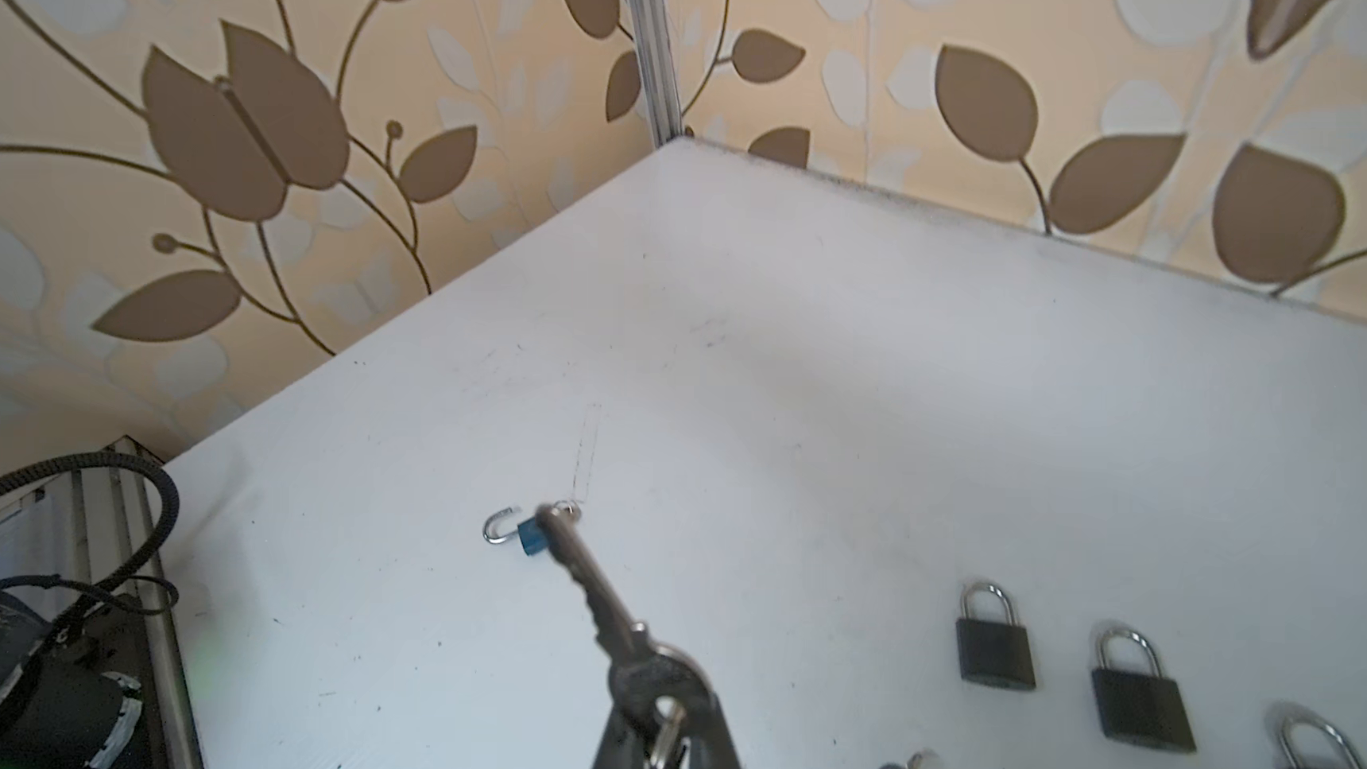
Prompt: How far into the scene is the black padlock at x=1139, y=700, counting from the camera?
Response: Around 24.9 centimeters

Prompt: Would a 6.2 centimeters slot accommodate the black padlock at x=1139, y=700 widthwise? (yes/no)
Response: Yes

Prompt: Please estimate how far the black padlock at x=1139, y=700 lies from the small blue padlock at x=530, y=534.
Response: Around 33.7 centimeters

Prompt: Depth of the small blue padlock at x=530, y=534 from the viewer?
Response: Around 36.4 centimeters

